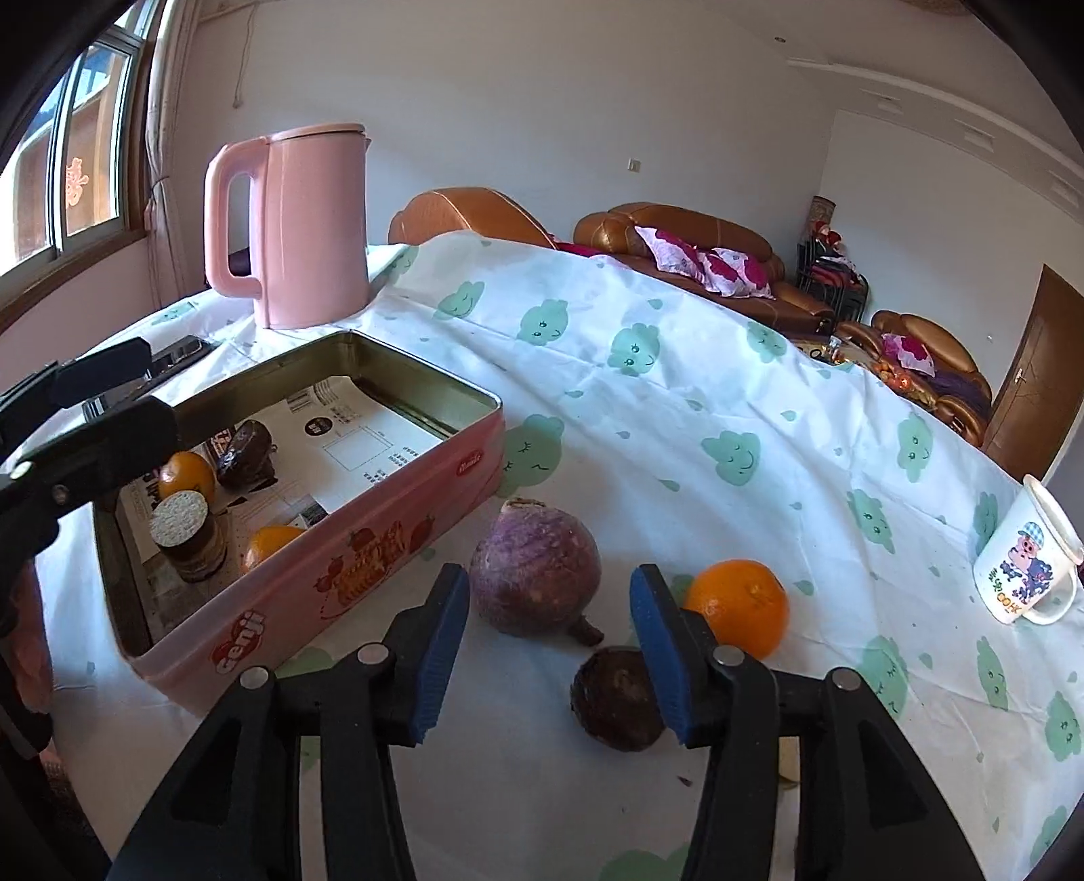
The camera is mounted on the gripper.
Looking through the camera, the dark fruit near (615, 707) is about 11.7cm away.
Edge to edge, the purple fruit near (536, 573) spans 4.5cm.
The image puts the orange near (743, 600) at a depth of 14.1cm.
The actual distance between the purple fruit near (536, 573) and the orange near (743, 600) is close to 8.1cm.
Looking through the camera, the purple fruit near (536, 573) is about 13.0cm away.
